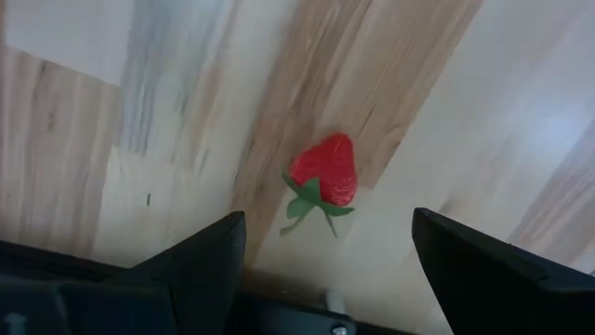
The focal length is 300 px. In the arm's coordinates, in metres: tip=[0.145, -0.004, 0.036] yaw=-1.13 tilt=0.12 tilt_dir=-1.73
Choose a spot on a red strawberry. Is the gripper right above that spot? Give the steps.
Red strawberry: at (324, 174)
Where the gripper would land: (316, 187)
Error right in the image ≈ 0.003 m
Error up in the image ≈ 0.007 m
Image right, in the arm's axes = (cos(yaw), sin(yaw)) = (cos(-1.13), sin(-1.13)) = (0.427, -0.904)
Image up, in the arm's axes = (-sin(yaw), cos(yaw)) = (0.904, 0.427)
Move = error right * image right + error up * image up = 0.003 * (0.427, -0.904) + 0.007 * (0.904, 0.427) = (0.008, 0.000) m
Target = tip + move = (0.145, -0.004) + (0.008, 0.000) = (0.153, -0.004) m
Length of the move = sqrt(0.008^2 + 0.000^2) = 0.008 m
Lined up (within 0.02 m)? 0.008 < 0.02, so yes
